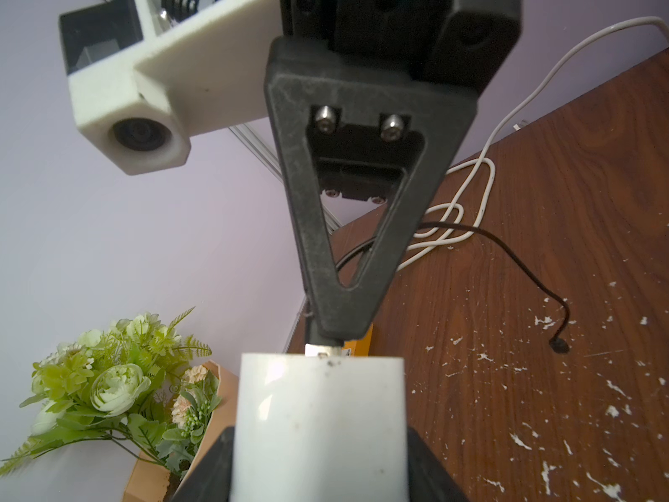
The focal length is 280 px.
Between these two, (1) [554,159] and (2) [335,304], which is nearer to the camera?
(2) [335,304]

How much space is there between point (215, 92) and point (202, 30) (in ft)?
0.068

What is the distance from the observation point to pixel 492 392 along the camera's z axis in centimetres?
29.0

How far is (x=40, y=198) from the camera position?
410mm

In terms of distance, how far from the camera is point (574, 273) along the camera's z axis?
1.028ft

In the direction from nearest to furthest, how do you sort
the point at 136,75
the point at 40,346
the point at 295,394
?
the point at 295,394 < the point at 136,75 < the point at 40,346

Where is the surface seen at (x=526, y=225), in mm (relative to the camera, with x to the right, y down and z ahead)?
(251, -30, 392)

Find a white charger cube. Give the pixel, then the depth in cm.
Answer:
[319,417], 6.8 cm

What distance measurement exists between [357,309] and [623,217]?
37.8cm

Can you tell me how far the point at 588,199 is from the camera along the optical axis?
1.171ft

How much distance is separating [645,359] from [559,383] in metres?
0.061

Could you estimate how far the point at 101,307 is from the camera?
1.394ft

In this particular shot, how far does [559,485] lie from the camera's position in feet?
0.716

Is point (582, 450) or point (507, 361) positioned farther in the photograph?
point (507, 361)

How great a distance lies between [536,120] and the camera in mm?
508

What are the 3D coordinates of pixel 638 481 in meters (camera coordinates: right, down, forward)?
(0.209, 0.148, 0.197)

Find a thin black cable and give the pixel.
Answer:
[523,265]

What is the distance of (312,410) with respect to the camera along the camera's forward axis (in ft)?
0.225

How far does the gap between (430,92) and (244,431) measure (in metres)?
0.104
